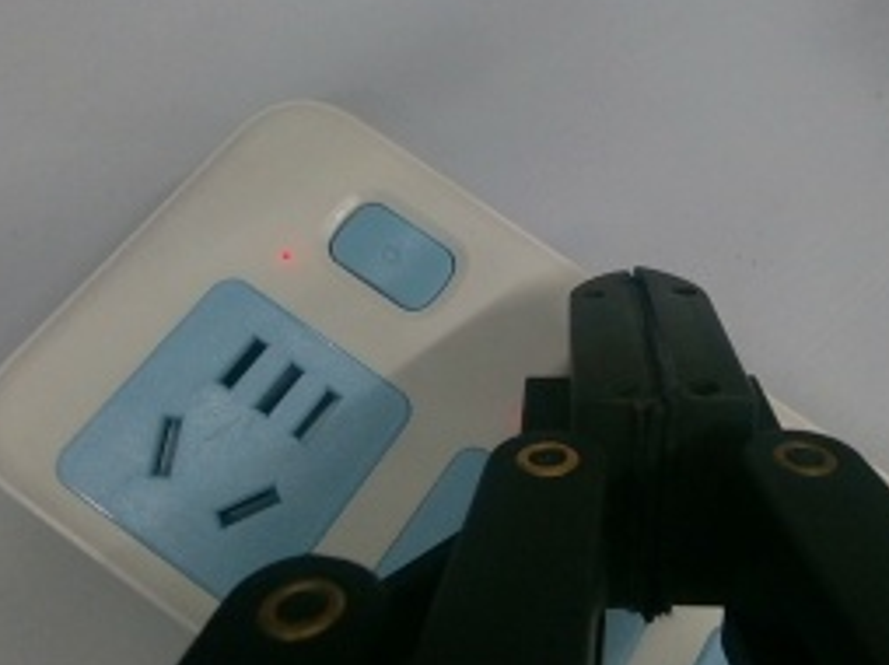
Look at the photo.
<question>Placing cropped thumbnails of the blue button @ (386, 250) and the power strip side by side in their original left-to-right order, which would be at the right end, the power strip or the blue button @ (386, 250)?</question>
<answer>the blue button</answer>
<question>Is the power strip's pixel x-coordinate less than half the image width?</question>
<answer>yes</answer>
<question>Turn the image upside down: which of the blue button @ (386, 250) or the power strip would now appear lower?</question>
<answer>the blue button</answer>
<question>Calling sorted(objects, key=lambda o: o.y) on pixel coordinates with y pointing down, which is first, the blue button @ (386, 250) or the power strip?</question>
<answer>the blue button</answer>
